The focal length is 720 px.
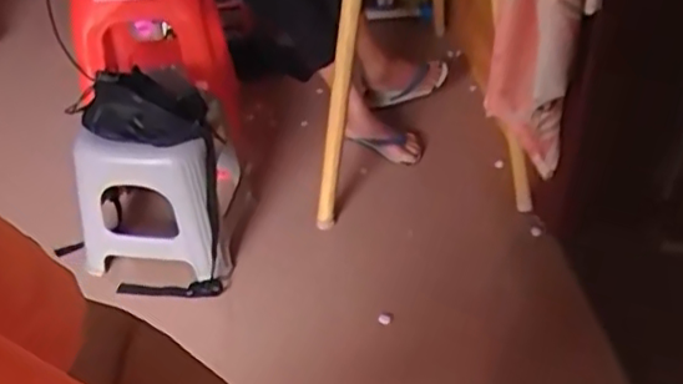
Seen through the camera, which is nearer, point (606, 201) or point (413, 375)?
point (606, 201)

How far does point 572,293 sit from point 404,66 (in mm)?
727

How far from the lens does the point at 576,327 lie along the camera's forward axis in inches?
68.77

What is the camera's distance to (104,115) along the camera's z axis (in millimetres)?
1315

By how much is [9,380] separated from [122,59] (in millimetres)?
1744

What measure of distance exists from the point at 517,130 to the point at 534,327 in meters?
0.591

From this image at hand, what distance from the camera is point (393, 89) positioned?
1.965m

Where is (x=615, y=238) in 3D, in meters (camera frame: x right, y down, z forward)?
(0.599, 0.102, 1.580)

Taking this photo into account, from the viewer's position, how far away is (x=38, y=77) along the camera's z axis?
62.07 inches

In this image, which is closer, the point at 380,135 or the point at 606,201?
the point at 606,201

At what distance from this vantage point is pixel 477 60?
1.996 m

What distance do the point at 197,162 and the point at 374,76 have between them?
663 millimetres

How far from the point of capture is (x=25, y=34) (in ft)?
5.115

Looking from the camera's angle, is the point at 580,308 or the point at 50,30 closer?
the point at 50,30

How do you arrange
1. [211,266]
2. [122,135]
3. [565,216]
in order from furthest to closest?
[565,216], [211,266], [122,135]

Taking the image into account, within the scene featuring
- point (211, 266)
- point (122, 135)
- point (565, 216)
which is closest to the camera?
point (122, 135)

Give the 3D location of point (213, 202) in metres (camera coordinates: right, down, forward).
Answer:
(-0.245, 0.020, 1.386)

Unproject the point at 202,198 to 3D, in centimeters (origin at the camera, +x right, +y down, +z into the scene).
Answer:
(-26.3, 1.3, 136.7)

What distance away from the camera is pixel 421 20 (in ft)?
7.168

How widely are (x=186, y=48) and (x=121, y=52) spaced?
44.0 centimetres

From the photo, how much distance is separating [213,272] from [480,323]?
772 mm

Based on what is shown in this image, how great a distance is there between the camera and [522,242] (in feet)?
5.654

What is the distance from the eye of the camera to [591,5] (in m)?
1.188
